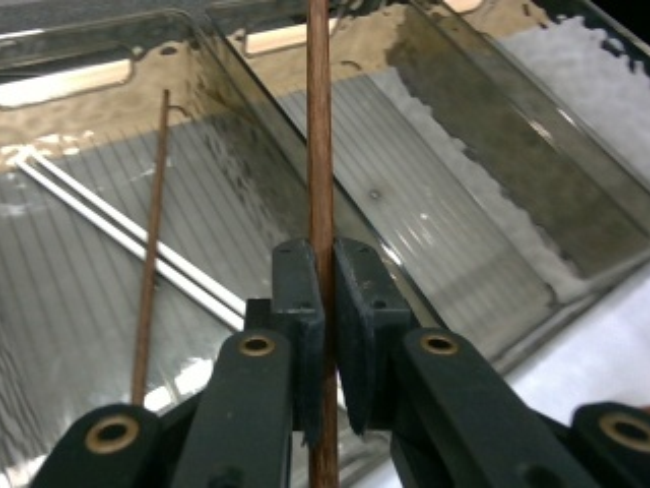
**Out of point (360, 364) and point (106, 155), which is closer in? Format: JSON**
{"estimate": "point (360, 364)"}

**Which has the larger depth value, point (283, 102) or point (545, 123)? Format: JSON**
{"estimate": "point (283, 102)"}

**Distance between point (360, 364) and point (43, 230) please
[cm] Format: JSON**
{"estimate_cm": 23.6}

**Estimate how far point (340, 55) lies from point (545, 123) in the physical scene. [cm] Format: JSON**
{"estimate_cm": 17.2}

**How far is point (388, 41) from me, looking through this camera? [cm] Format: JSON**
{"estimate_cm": 36.9}

